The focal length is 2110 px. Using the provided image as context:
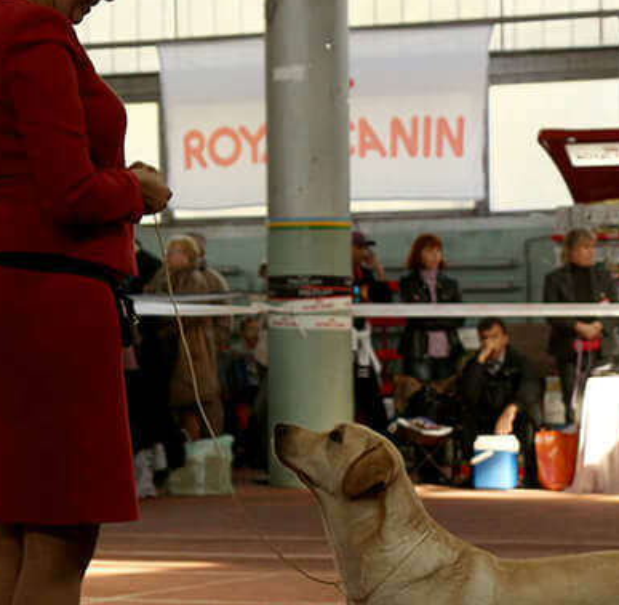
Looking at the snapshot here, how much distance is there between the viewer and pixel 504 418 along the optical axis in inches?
604

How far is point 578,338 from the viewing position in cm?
1569

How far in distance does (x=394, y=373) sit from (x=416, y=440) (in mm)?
2834

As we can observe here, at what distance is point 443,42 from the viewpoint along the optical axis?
20.3 meters

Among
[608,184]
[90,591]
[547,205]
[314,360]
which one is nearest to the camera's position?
[90,591]

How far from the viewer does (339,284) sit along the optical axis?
585 inches

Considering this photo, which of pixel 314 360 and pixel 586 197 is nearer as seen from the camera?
pixel 314 360

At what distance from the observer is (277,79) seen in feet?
49.0

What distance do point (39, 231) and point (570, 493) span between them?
11.2 meters

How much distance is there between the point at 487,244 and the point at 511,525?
10.4 meters

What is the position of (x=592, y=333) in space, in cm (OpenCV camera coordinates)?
(209, 23, 1554)

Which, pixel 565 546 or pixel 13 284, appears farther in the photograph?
pixel 565 546

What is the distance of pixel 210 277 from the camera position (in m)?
15.4

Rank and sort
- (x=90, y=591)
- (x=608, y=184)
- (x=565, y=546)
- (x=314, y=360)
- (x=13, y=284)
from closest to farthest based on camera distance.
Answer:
(x=13, y=284), (x=90, y=591), (x=565, y=546), (x=314, y=360), (x=608, y=184)

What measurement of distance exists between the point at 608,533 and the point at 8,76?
7.96 meters

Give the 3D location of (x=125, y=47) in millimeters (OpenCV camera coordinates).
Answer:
(-2143, -2971, 24781)

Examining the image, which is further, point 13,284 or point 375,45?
point 375,45

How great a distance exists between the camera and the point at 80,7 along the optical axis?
12.2 ft

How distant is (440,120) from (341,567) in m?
16.6

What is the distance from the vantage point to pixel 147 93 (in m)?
24.6

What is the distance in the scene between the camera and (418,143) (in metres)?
20.3

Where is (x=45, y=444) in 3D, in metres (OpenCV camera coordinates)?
(-0.44, 0.24, 3.55)

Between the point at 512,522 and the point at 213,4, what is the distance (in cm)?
1395
